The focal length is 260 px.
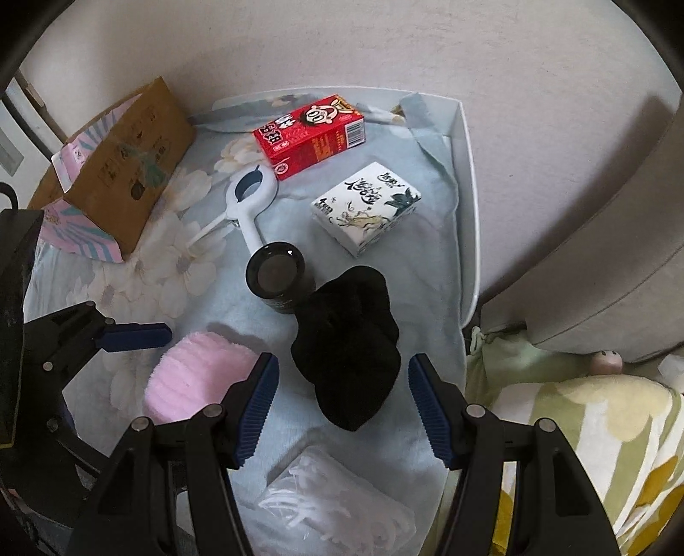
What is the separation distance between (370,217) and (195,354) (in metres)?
0.127

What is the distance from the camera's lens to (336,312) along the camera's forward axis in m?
0.112

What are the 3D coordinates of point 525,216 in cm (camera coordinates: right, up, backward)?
(23.8, 9.2, -27.8)

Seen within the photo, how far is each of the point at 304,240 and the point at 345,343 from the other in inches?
3.40

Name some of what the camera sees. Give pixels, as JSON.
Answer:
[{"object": "clear plastic packet", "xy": [338, 505]}, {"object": "cardboard box", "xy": [128, 163]}]

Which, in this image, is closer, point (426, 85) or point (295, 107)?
point (426, 85)

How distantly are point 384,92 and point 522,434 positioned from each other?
25.6 cm

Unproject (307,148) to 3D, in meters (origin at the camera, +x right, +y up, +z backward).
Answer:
(-0.028, 0.105, -0.181)

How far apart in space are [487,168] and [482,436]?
0.272 meters

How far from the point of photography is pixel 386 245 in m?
0.164

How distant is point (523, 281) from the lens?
357 mm

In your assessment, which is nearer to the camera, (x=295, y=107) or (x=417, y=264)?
(x=417, y=264)

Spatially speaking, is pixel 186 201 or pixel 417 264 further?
pixel 186 201

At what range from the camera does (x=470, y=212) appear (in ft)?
0.442

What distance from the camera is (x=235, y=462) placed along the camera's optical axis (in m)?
0.060

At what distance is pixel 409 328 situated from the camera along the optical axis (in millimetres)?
142

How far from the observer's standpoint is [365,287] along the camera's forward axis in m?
0.114

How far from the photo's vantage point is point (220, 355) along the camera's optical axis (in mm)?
123
